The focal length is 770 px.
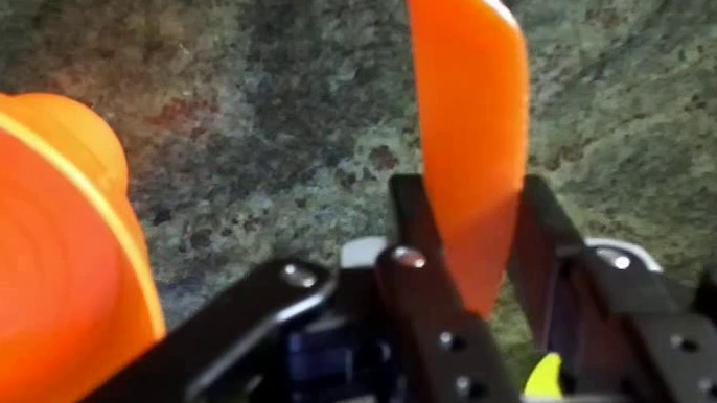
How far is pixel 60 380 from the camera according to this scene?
0.203 m

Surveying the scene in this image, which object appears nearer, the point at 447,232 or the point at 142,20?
the point at 447,232

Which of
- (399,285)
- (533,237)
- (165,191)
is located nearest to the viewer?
(399,285)

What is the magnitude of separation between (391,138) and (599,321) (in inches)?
6.84

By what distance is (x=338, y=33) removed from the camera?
0.268 m

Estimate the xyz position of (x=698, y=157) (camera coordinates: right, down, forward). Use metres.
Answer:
(0.129, -0.017, 0.297)

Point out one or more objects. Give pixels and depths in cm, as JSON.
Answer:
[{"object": "orange knife", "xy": [464, 41], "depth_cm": 14.7}]

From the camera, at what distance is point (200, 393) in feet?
0.313

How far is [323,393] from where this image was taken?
0.406 ft

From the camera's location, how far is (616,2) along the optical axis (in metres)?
0.274

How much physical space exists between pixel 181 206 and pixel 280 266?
16.9 centimetres

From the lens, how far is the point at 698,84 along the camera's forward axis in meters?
0.288

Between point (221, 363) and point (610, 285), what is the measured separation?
0.202 feet

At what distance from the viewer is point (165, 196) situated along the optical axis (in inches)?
11.07

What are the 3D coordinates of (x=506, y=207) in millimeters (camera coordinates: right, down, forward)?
(31, 1, 162)

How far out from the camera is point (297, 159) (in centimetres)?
28.2

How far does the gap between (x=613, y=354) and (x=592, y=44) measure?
19.4 cm

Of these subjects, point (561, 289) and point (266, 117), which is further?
point (266, 117)
